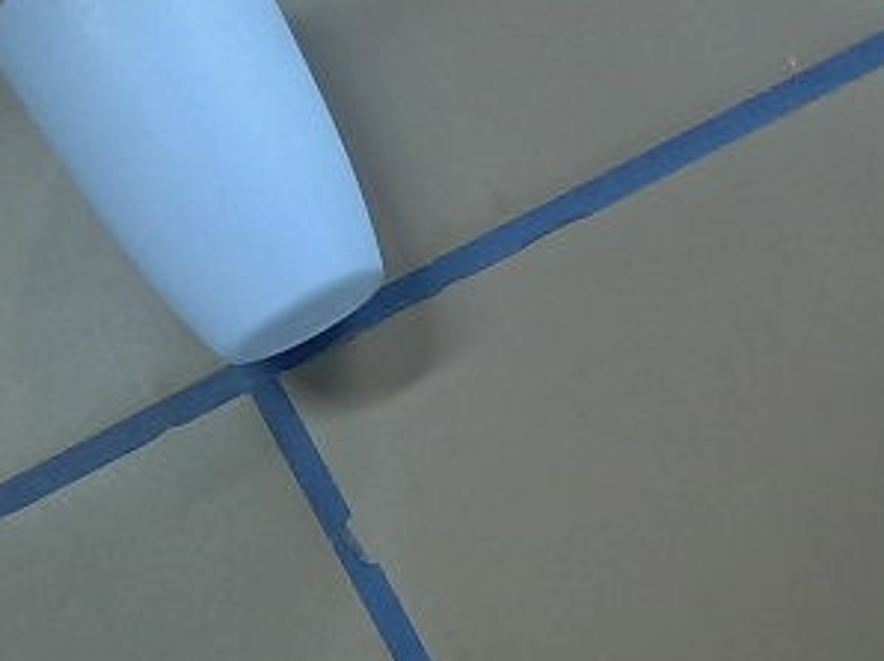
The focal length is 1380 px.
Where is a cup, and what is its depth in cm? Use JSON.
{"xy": [149, 48], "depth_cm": 36.0}
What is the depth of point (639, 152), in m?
0.437
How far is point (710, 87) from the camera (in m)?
0.438
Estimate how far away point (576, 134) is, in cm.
43.6
